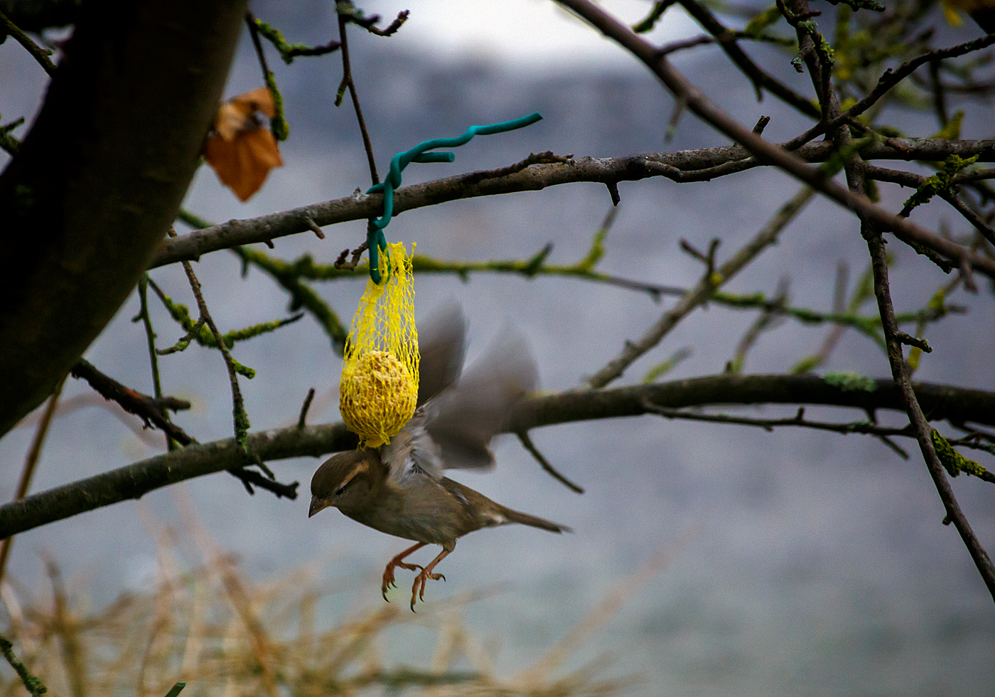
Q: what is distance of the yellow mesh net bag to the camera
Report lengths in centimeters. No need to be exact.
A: Roughly 55 centimetres.
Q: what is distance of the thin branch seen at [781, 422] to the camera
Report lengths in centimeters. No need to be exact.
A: Roughly 61 centimetres.
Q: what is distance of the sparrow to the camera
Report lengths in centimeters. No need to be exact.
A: Roughly 60 centimetres.
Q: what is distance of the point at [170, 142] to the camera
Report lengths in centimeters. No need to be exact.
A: Roughly 40 centimetres.
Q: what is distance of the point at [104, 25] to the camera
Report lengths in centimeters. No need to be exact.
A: Roughly 38 centimetres.
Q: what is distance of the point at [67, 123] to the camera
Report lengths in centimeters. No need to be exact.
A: Roughly 39 centimetres.
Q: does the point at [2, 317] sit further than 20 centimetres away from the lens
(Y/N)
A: Y.
